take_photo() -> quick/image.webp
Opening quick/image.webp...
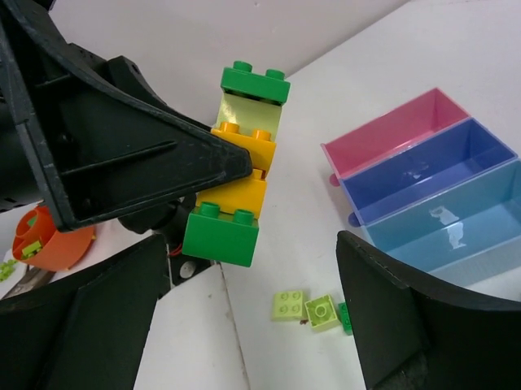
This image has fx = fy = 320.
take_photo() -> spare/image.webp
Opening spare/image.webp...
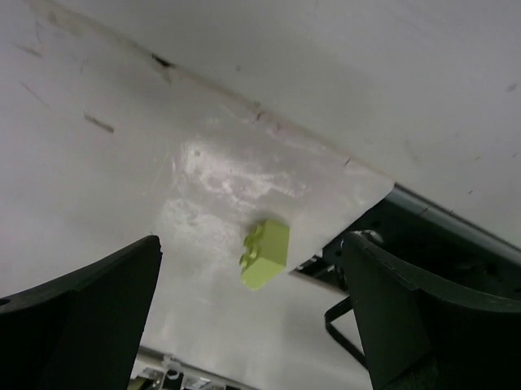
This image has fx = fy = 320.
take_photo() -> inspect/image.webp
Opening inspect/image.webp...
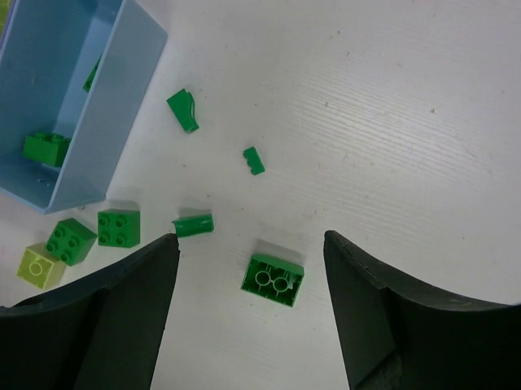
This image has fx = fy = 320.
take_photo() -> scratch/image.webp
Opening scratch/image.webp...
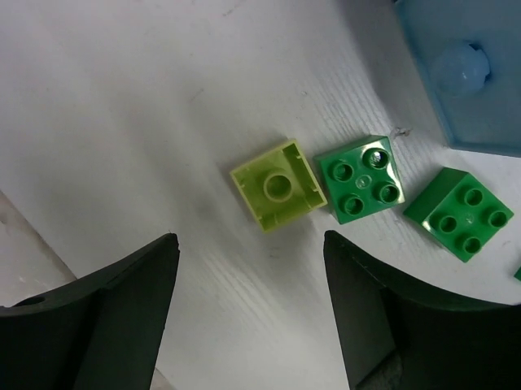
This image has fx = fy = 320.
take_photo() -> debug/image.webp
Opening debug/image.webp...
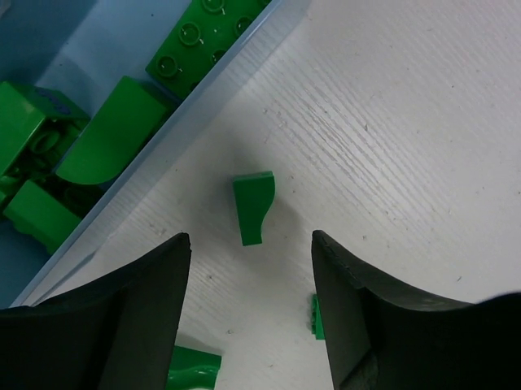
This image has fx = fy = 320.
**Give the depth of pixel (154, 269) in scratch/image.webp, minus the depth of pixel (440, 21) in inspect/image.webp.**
-141 millimeters.

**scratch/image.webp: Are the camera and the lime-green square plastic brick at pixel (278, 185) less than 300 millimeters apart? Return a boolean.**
True

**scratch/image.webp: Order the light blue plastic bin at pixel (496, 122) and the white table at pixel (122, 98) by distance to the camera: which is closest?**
The light blue plastic bin.

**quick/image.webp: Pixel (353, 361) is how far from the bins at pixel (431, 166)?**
253 millimeters.

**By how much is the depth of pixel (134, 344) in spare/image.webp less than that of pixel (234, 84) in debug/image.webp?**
30 millimeters.

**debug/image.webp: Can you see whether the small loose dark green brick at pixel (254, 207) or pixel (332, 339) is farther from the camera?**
The small loose dark green brick at pixel (254, 207).

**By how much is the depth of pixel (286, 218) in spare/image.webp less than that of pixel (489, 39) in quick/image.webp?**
285 millimeters.

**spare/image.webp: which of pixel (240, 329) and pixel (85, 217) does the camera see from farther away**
Pixel (240, 329).

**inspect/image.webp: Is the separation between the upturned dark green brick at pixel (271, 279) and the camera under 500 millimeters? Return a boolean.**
True

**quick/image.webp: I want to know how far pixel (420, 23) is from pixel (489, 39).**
149 millimeters.

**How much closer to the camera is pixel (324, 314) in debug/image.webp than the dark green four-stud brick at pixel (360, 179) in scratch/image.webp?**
22 millimeters.

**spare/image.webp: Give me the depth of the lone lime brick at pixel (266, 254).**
220 millimeters.

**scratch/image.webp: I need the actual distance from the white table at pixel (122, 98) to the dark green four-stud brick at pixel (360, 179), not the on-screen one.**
116 millimeters.

